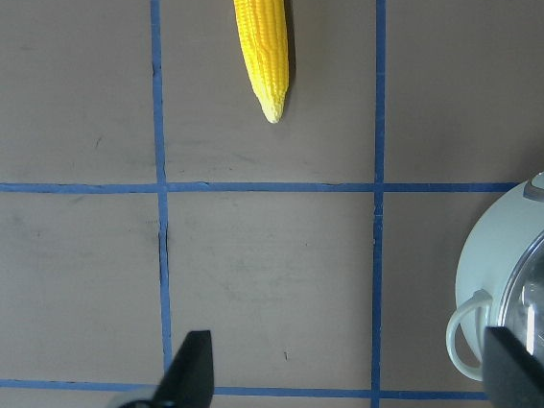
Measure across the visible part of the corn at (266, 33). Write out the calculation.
Physical size: about 4.9 cm
Opposite edges: (239, 37), (288, 30)
Size in pixels = sqrt((288 - 239)^2 + (37 - 30)^2) = 49 px
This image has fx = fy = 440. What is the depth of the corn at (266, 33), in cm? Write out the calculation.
Depth = focal length * physical size / size in pixels = 440 * 4.9 / 49 = 44.0 cm
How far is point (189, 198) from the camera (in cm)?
49.7
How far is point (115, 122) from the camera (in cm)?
49.2
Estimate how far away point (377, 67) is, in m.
0.473
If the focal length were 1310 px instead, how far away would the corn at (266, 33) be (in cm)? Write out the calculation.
Depth = focal length * physical size / size in pixels = 1310 * 4.9 / 49 = 131.0 cm
